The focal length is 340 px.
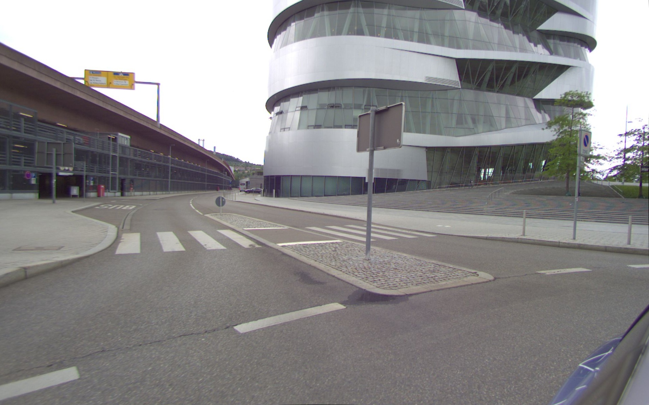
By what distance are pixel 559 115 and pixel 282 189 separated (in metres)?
42.5

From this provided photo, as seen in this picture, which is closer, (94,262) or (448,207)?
(94,262)

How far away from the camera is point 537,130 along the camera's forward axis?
66121mm

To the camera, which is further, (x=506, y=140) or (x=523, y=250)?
(x=506, y=140)

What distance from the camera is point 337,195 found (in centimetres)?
5541

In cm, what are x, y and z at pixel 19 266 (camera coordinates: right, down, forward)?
(-473, 102, 527)

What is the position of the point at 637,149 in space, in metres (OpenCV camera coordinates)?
(40.95, -6.19, 43.33)

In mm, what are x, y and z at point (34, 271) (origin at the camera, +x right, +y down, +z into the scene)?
(-4590, 1125, 5388)

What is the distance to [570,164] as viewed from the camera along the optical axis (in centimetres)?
4157

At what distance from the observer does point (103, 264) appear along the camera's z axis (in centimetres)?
641

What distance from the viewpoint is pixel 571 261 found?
802 cm

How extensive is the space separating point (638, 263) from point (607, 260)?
571 mm

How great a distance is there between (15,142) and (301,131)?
37.3 m

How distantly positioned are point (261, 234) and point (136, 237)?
375cm

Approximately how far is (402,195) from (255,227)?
36485 millimetres

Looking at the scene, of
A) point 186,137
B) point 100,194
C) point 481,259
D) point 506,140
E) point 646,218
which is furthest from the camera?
point 186,137

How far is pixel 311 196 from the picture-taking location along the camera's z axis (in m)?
54.9

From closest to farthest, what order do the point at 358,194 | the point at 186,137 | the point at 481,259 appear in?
1. the point at 481,259
2. the point at 358,194
3. the point at 186,137

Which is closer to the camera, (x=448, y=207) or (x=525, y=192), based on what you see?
(x=448, y=207)

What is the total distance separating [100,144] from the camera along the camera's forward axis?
126ft

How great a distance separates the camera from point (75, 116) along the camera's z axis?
1628 inches

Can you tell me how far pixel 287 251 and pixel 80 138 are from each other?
117ft

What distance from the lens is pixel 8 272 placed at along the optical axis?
16.1 feet
